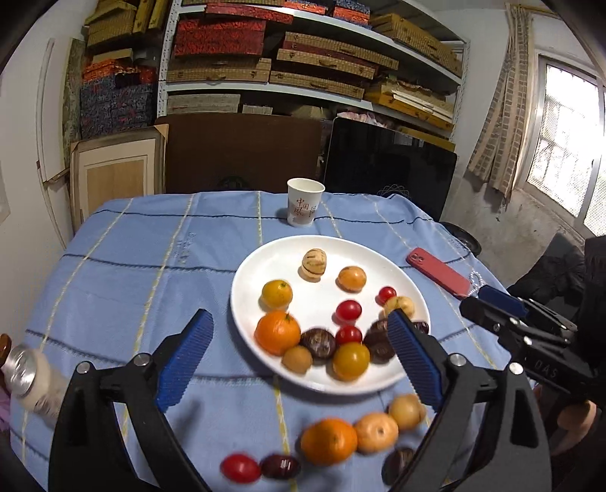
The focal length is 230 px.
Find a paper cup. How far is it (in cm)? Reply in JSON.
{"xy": [303, 192], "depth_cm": 41.0}
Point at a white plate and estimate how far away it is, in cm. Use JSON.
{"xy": [314, 303], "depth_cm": 30.1}
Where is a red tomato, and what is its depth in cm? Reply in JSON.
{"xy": [348, 333], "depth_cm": 23.2}
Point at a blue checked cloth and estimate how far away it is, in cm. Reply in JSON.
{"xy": [150, 260], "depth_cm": 31.3}
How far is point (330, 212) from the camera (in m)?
0.523
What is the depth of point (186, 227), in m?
0.402
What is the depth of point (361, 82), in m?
1.069
